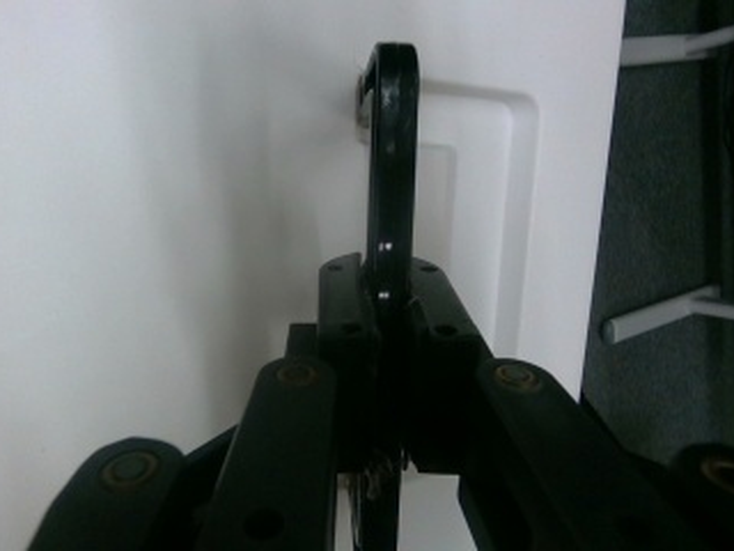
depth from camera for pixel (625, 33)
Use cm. 133.5 centimetres.
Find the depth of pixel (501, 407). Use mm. 68 millimetres.
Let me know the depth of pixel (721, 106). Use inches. 61.1 inches.
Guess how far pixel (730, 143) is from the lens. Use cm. 160.2 centimetres.
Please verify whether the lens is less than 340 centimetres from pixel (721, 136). Yes.
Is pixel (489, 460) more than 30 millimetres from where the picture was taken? Yes.
